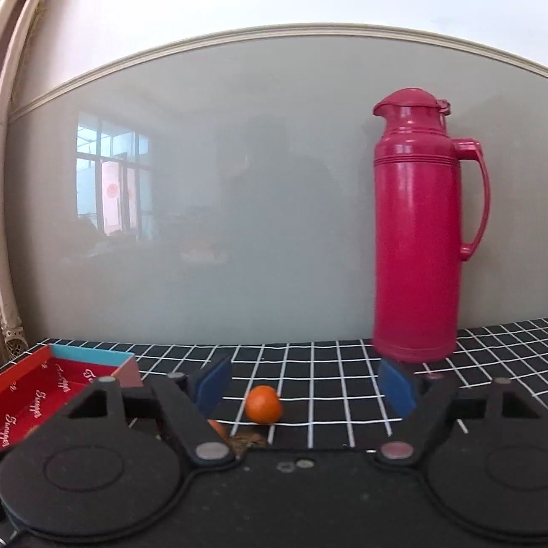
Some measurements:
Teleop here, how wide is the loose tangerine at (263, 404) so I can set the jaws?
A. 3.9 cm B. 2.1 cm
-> A
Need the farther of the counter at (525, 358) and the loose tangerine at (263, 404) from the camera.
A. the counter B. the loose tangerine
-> A
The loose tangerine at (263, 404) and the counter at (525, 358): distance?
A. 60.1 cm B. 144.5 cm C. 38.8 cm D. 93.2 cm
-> C
